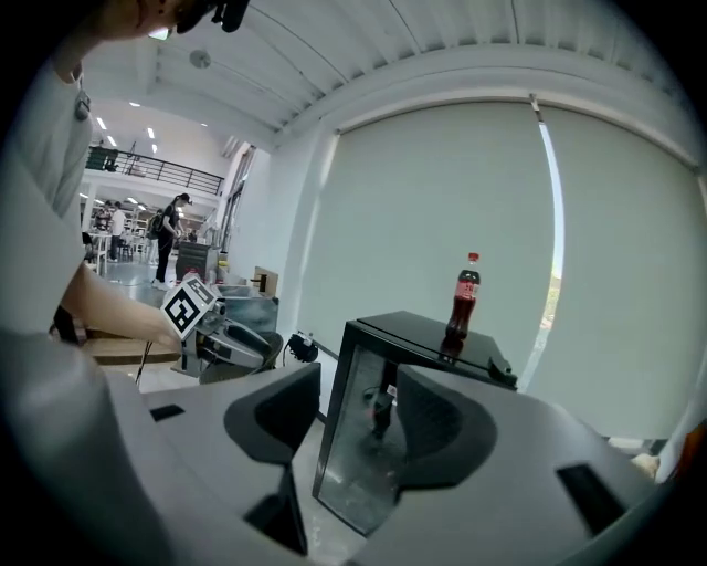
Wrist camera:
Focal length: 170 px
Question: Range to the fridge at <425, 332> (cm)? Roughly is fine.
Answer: roughly 45 centimeters

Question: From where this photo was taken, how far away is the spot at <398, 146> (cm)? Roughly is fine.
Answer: roughly 104 centimeters

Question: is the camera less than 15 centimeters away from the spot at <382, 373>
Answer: no

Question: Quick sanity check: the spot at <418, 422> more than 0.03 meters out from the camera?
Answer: yes

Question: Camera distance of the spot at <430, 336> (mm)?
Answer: roughly 417 millimeters

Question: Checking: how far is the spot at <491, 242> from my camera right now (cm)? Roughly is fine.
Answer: roughly 72 centimeters

